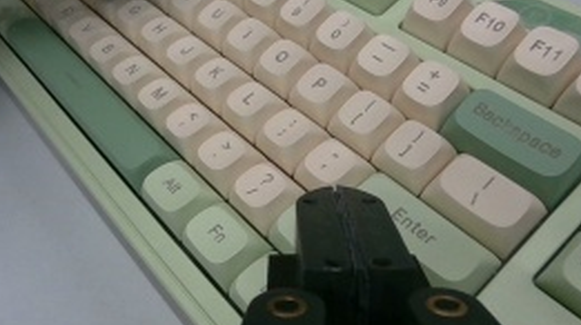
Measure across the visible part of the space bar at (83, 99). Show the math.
Actual size ~ 1.6 cm
Edge pixels: (69, 112), (103, 83)
Apparent size = sqrt((103 - 69)**2 + (112 - 83)**2) = 45 px
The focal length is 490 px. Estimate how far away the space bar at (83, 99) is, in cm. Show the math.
Distance from the camera = focal length * actual size / apparent size = 490 * 1.6 / 45 = 17.4 cm
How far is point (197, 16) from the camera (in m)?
0.19
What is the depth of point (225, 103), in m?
0.16
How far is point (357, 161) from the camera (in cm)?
13.8
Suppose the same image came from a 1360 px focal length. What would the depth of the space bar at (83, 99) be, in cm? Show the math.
Distance from the camera = focal length * actual size / apparent size = 1360 * 1.6 / 45 = 48.4 cm
